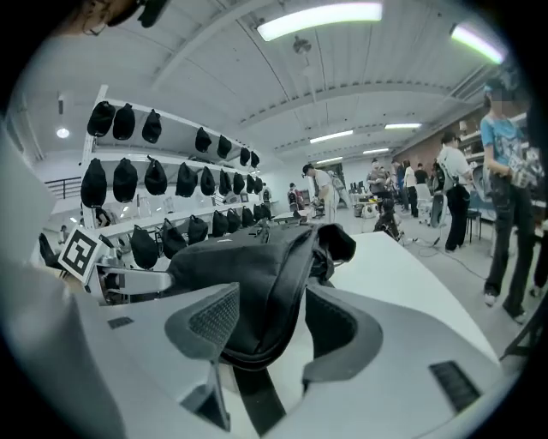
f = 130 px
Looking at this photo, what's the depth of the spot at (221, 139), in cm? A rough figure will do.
124 cm

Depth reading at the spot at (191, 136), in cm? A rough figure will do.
110 cm

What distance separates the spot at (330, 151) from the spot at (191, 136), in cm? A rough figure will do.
513 cm

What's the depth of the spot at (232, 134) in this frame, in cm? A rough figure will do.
260 cm

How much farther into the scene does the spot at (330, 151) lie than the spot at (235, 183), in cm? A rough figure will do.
314 cm

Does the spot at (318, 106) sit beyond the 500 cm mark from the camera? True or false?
false

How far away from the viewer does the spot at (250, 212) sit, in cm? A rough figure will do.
156 cm

